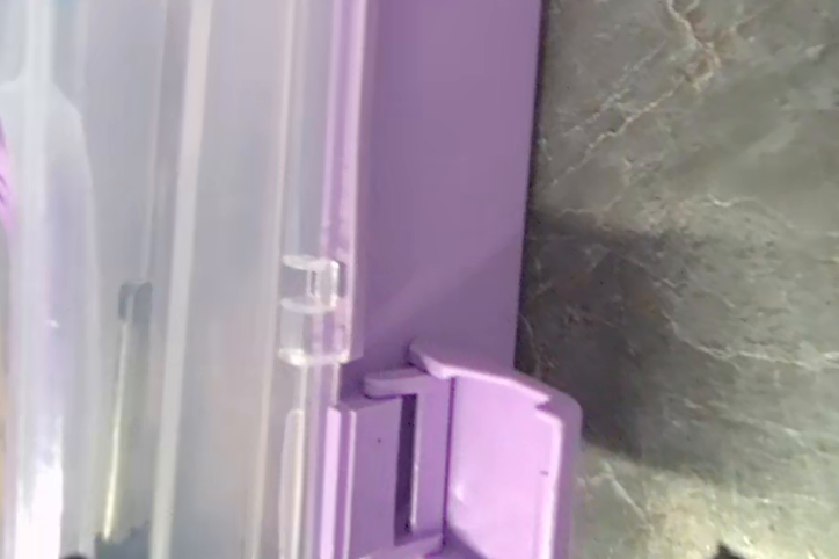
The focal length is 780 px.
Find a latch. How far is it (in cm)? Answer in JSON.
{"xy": [451, 447], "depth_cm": 17.9}
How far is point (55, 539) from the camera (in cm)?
15.5
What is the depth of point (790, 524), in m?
0.163
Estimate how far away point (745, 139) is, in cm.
17.0
